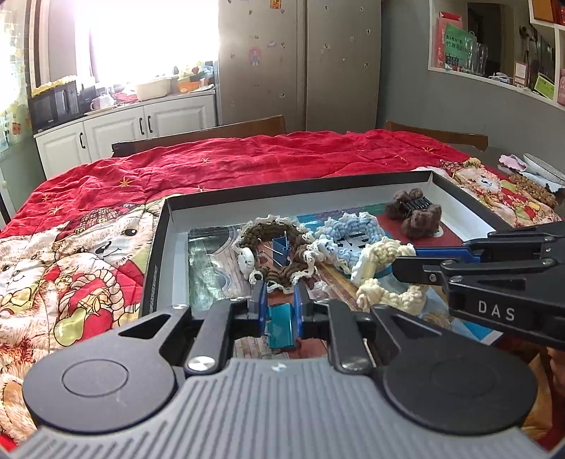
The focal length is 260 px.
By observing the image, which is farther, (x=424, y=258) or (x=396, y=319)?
(x=424, y=258)

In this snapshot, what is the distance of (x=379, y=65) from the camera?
49.29 inches

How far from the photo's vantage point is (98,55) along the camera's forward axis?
1.364 m

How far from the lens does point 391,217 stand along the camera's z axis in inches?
10.00

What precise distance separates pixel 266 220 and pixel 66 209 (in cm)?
30.8

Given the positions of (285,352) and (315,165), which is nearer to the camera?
(285,352)

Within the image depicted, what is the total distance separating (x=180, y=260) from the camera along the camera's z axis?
20.3 cm

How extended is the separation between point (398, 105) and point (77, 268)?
62.46 inches

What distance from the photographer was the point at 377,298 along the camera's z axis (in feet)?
0.503

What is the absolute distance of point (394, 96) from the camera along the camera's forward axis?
4.255 feet

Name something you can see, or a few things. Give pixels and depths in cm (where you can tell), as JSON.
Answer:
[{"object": "fridge", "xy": [300, 60], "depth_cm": 114.9}, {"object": "teal binder clip", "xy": [280, 330], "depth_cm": 12.6}, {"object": "blue binder clip", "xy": [281, 249], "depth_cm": 18.9}, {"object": "cream crocheted scrunchie", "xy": [385, 279]}, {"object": "black-rimmed box lid", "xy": [155, 268], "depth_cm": 16.4}, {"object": "light blue scrunchie", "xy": [350, 237], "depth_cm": 22.0}]

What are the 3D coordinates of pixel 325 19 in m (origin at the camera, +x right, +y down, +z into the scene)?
(0.238, -1.063, 1.047)

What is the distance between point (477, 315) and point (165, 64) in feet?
7.122

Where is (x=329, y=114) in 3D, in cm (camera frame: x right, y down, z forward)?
(27.1, -60.7, 134.1)

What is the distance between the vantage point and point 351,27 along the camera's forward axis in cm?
109.4

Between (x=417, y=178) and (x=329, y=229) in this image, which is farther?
(x=417, y=178)

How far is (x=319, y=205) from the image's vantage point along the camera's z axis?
0.872 feet

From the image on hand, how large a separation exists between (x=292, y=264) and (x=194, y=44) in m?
2.056
